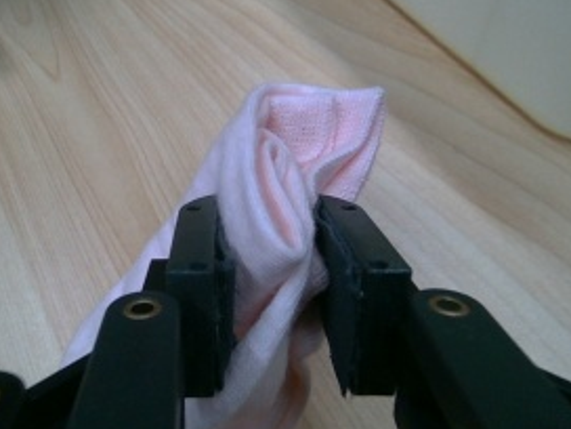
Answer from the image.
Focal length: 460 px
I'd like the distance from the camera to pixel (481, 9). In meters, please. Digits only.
0.166
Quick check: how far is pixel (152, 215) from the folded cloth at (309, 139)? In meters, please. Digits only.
0.076
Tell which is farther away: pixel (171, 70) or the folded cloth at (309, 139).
pixel (171, 70)
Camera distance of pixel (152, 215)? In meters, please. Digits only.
0.160
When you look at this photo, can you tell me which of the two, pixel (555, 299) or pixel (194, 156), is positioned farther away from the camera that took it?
pixel (194, 156)
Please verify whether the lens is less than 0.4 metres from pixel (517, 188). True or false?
true
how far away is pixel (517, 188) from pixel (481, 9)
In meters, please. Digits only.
0.063
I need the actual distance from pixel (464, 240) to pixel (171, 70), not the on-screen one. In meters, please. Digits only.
0.136
